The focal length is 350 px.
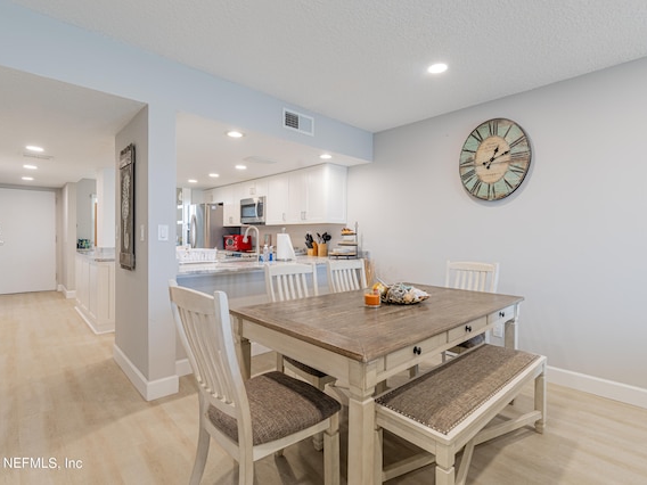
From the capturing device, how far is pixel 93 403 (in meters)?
2.40

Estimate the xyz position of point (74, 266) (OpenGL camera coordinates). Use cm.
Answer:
(-446, -44, -619)

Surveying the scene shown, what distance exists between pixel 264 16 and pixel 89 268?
13.3 feet

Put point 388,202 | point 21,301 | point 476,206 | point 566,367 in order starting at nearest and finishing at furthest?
point 566,367 → point 476,206 → point 388,202 → point 21,301

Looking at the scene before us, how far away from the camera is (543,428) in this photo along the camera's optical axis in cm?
208

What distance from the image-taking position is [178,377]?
2.66m

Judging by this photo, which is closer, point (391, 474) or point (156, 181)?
point (391, 474)

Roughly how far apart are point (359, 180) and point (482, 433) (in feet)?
10.2

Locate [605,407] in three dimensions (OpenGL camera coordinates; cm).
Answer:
(198, -115, -243)

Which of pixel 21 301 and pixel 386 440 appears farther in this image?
pixel 21 301

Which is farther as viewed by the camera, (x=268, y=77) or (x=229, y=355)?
(x=268, y=77)

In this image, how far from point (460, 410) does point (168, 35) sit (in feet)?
8.66

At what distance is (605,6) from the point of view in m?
1.90

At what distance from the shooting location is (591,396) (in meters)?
2.59

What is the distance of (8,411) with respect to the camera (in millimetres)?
2273

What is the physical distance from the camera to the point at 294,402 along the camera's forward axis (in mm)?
1449

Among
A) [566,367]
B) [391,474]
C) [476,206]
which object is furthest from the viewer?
[476,206]

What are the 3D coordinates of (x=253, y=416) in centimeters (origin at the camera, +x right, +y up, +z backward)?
(-27, -68, -134)

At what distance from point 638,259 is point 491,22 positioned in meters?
1.93

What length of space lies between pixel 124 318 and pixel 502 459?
291 cm

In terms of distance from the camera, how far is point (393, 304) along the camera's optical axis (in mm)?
2091

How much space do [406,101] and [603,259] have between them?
2051 millimetres

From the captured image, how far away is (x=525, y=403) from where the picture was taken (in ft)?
7.94
